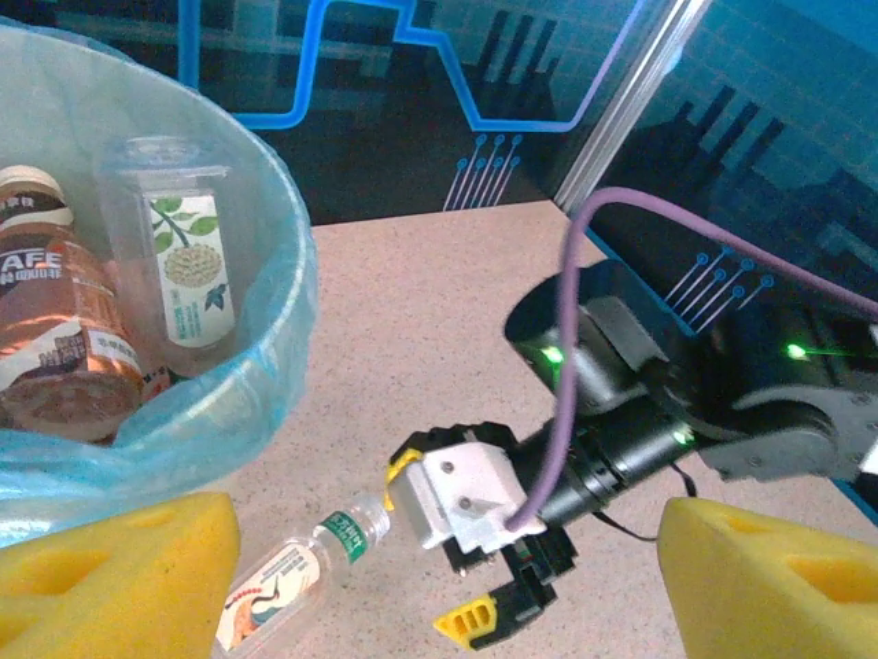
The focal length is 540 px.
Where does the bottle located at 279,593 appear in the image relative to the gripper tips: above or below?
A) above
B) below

B) below

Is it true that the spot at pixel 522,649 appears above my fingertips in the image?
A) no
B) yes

A) no

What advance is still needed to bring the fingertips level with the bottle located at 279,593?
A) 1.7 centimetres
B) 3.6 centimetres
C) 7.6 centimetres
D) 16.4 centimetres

D) 16.4 centimetres

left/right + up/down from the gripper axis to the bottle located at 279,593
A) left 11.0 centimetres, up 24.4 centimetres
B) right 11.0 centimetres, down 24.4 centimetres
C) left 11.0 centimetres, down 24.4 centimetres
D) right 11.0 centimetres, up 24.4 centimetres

C) left 11.0 centimetres, down 24.4 centimetres

